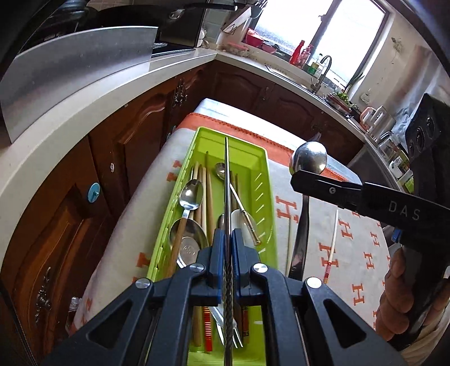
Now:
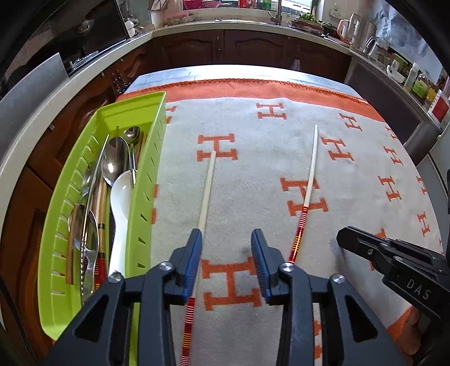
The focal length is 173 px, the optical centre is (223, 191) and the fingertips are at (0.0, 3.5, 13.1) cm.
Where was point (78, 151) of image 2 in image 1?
[185, 163]
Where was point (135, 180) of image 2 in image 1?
[251, 224]
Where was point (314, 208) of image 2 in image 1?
[332, 264]
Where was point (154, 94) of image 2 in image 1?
[256, 147]
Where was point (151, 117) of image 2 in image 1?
[245, 164]
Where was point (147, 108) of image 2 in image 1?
[244, 153]
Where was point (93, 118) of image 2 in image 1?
[195, 134]
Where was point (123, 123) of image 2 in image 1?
[215, 153]
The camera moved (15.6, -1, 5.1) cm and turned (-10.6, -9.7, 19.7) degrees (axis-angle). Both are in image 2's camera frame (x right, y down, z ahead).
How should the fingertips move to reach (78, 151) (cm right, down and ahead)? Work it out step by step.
Match in image 1: (185, 163)
Lens distortion: too large to triangulate
Estimated depth ≈ 15.6 cm
Right of the camera ≈ -18.4 cm
Down from the camera ≈ -5.0 cm
From the fingertips = (right, down, depth) - fingertips = (-18.4, -5.0, 15.6) - (0.0, 3.5, 13.1) = (-18.4, -8.5, 2.5) cm
Would the fingertips close on that exact spot? no
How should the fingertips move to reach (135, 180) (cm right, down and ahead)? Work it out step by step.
Match in image 1: (251, 224)
Lens distortion: small
Corrected for the turn = (251, 224) rotated by (10.6, 9.7, -19.7) degrees = (286, 176)
Shift in x = 286 - 135 = 151 px
Pixels from centre = 286 - 223 = 63 px
Depth = (focal length × move right - pixels from centre × move ahead) / shift = (173 × 15.6 - 63 × 5.1) / 151 = (2698.8 - 321.3) / 151 = 2377.5 / 151 = 15.7 cm
Right of the camera ≈ -8.8 cm
Down from the camera ≈ -1.0 cm
From the fingertips = (right, down, depth) - fingertips = (-8.8, -1.0, 15.7) - (0.0, 3.5, 13.1) = (-8.8, -4.5, 2.6) cm
Would the fingertips close on that exact spot? no
